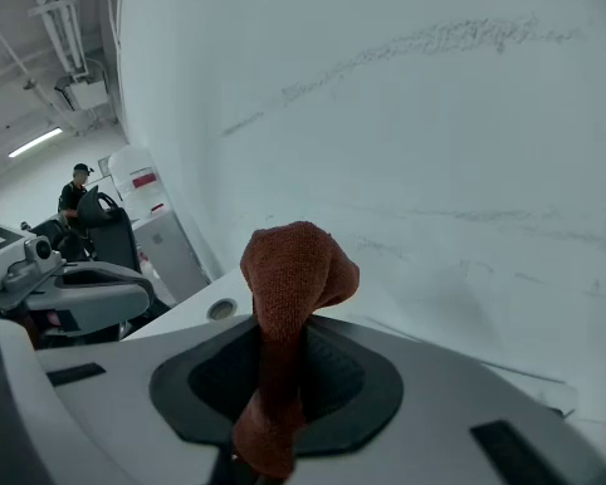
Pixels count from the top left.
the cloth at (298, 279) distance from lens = 3.8 inches
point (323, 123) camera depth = 5.3 inches
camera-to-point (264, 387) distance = 3.7 inches
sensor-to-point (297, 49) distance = 4.2 inches
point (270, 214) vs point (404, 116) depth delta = 6.3 inches
